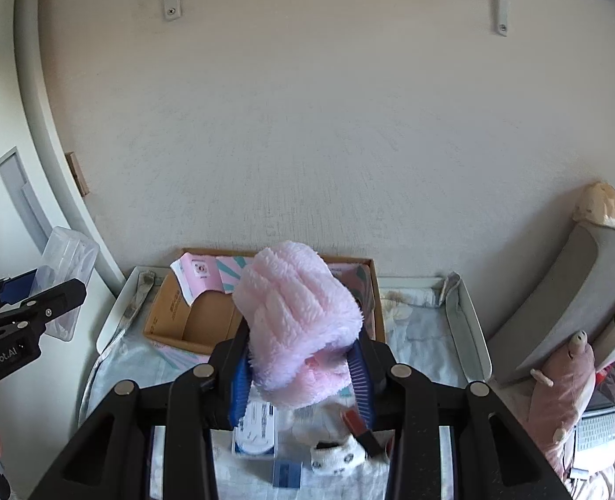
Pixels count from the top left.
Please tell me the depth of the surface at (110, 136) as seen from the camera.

Close to 25.0 cm.

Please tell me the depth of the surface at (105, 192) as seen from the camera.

Close to 29.9 cm.

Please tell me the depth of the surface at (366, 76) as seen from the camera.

Close to 24.5 cm.

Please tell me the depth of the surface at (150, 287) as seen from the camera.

Close to 42.3 cm.

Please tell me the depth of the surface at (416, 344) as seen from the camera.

Close to 40.5 cm.

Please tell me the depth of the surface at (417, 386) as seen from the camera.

Close to 6.6 cm.

